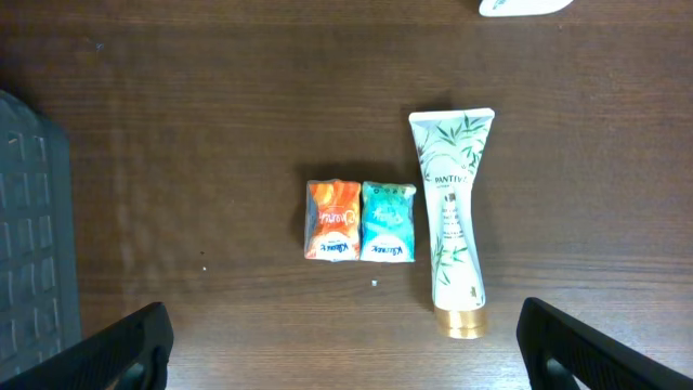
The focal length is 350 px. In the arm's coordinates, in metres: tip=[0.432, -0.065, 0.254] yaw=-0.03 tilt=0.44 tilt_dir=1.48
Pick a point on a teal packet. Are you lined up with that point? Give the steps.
Teal packet: at (388, 198)
Spot straight below the gripper: (339, 227)
Error right in the picture ≈ 0.044 m
Error up in the picture ≈ 0.027 m
Picture right, in the arm's axes = (cos(yaw), sin(yaw)) = (cos(-0.03), sin(-0.03)) = (1.000, -0.030)
Picture up, in the arm's axes = (-sin(yaw), cos(yaw)) = (0.030, 1.000)
Move = error right * picture right + error up * picture up = 0.044 * (1.000, -0.030) + 0.027 * (0.030, 1.000) = (0.045, 0.026) m
Target = tip + move = (0.432, -0.065) + (0.045, 0.026) = (0.477, -0.039) m
Length of the move = sqrt(0.045^2 + 0.026^2) = 0.052 m
Lined up (within 0.02 m)? 0.052 >= 0.02, so no
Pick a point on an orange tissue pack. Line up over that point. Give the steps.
Orange tissue pack: at (332, 207)
Spot straight below the gripper: (339, 227)
Error right in the picture ≈ -0.007 m
Error up in the picture ≈ 0.018 m
Picture right, in the arm's axes = (cos(yaw), sin(yaw)) = (cos(-0.03), sin(-0.03)) = (1.000, -0.030)
Picture up, in the arm's axes = (-sin(yaw), cos(yaw)) = (0.030, 1.000)
Move = error right * picture right + error up * picture up = -0.007 * (1.000, -0.030) + 0.018 * (0.030, 1.000) = (-0.006, 0.018) m
Target = tip + move = (0.432, -0.065) + (-0.006, 0.018) = (0.426, -0.047) m
Length of the move = sqrt((-0.006)^2 + 0.018^2) = 0.019 m
Lined up already (within 0.02 m)? 0.019 < 0.02, so yes
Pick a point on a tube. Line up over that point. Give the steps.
Tube: at (450, 131)
Spot straight below the gripper: (339, 227)
Error right in the picture ≈ 0.100 m
Error up in the picture ≈ 0.089 m
Picture right, in the arm's axes = (cos(yaw), sin(yaw)) = (cos(-0.03), sin(-0.03)) = (1.000, -0.030)
Picture up, in the arm's axes = (-sin(yaw), cos(yaw)) = (0.030, 1.000)
Move = error right * picture right + error up * picture up = 0.100 * (1.000, -0.030) + 0.089 * (0.030, 1.000) = (0.103, 0.086) m
Target = tip + move = (0.432, -0.065) + (0.103, 0.086) = (0.535, 0.021) m
Length of the move = sqrt(0.103^2 + 0.086^2) = 0.134 m
Lined up already (within 0.02 m)? 0.134 >= 0.02, so no
